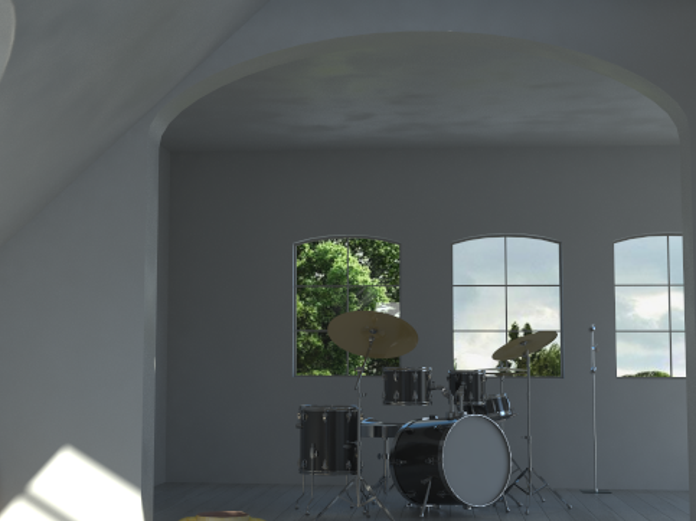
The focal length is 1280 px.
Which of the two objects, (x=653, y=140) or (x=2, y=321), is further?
(x=653, y=140)

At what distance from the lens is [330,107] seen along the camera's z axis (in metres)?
9.51

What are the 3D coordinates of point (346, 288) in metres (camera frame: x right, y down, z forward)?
(-0.02, 0.25, 11.36)

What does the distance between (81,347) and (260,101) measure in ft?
11.8

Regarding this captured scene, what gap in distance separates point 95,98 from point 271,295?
5.85m

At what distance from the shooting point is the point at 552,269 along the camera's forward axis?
11.2m

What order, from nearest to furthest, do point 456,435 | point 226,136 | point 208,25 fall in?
1. point 208,25
2. point 456,435
3. point 226,136

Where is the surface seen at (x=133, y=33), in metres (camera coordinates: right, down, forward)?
(-0.90, -0.95, 5.28)

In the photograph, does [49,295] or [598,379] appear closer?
[49,295]

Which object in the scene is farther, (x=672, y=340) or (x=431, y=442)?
(x=672, y=340)

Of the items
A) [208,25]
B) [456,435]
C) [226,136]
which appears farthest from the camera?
[226,136]

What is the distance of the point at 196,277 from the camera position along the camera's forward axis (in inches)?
447

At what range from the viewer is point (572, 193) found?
36.7 ft

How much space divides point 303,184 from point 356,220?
577 millimetres

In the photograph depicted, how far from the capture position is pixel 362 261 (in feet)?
37.3

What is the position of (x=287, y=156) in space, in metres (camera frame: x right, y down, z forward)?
(-0.54, -0.93, 11.39)

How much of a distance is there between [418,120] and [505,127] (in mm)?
775

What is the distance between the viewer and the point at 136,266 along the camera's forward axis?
615 cm

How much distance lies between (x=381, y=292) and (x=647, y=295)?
230 centimetres

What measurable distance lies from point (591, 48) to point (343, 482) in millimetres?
5941

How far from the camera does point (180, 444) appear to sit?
36.9 feet

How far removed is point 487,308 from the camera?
11.2m

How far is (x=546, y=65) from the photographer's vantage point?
27.1ft
